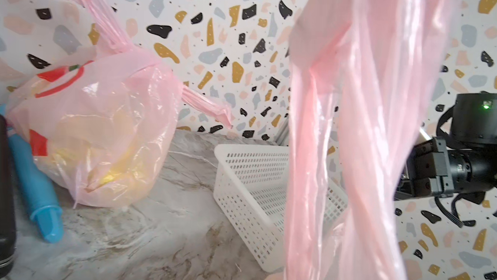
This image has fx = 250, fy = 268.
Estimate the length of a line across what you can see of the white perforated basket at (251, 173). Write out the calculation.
Real span ≈ 21.6 cm
Opposite edges: (249, 248), (251, 145)
Span in pixels = sqrt((251 - 249)^2 + (248 - 145)^2) = 103 px
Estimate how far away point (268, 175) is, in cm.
67.3
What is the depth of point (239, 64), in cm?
68.3
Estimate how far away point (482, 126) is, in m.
0.318
